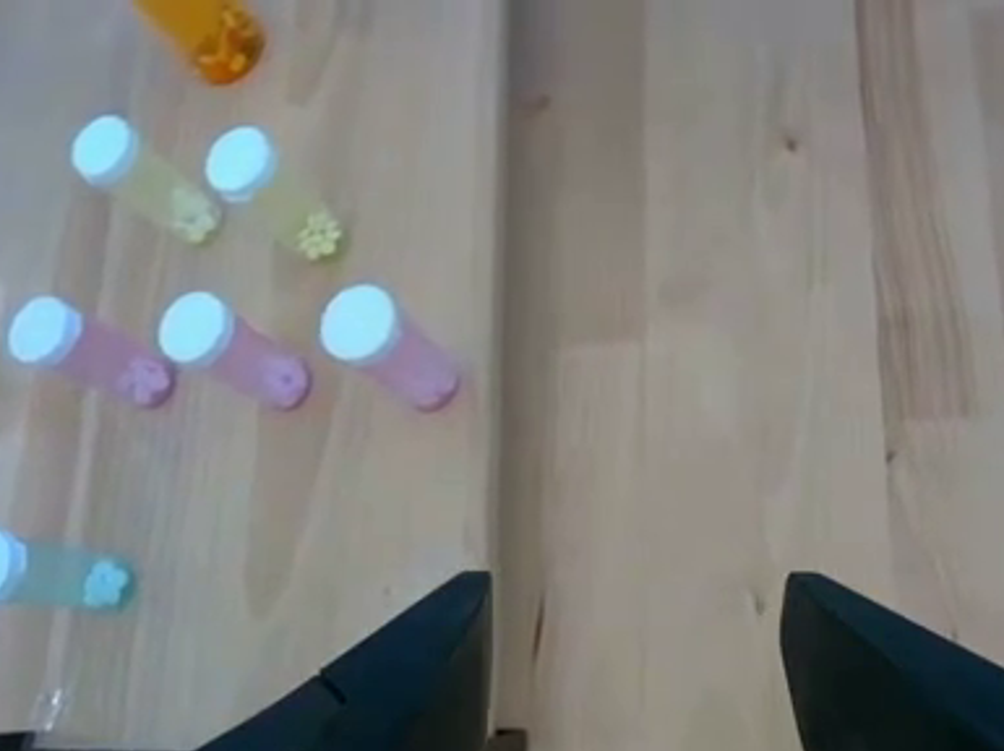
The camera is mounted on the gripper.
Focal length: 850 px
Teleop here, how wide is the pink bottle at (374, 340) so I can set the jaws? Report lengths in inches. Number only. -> 1
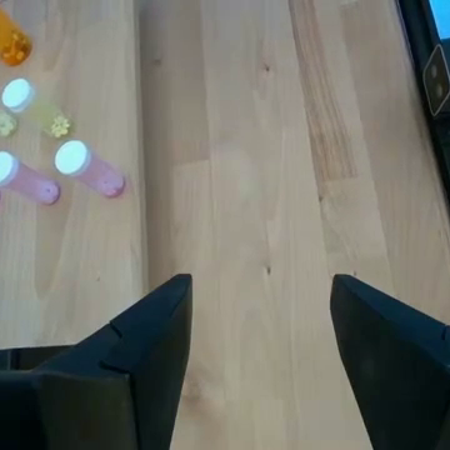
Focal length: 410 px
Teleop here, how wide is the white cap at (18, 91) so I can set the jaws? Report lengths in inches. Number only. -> 1
